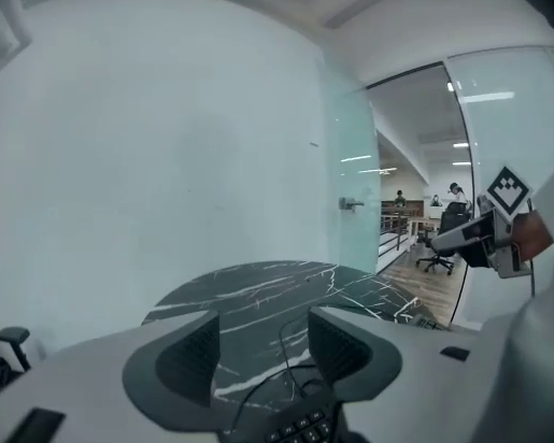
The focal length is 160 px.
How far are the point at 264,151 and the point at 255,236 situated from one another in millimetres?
460

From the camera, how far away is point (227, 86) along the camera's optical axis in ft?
2.299

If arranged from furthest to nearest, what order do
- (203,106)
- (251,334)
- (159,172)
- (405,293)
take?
(203,106)
(159,172)
(405,293)
(251,334)

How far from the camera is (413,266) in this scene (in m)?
2.527

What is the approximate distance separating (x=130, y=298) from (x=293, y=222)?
2.966ft

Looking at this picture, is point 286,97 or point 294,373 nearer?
point 294,373

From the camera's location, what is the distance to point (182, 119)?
0.596 m

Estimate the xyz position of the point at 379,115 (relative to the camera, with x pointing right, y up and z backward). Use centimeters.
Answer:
(162.9, 169.0, -214.0)

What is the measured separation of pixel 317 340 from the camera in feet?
0.241

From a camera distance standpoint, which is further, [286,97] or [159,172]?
[286,97]

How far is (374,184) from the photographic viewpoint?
5.032 feet

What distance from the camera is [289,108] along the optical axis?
941 mm

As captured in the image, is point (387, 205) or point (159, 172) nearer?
point (159, 172)

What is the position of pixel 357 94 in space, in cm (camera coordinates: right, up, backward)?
(85.0, 132.9, -138.4)

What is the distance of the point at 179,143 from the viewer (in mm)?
599

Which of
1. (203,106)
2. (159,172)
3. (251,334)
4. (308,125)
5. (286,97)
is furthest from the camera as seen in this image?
(308,125)

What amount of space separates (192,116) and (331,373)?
89.0cm

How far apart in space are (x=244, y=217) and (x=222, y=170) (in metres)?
0.251

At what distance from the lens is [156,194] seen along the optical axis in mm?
556

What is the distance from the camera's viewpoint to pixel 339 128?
3.997ft

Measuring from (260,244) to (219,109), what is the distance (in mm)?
722

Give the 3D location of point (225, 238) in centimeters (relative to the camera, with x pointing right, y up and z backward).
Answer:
(-24.1, -7.7, -73.1)

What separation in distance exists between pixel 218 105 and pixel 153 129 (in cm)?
33.3
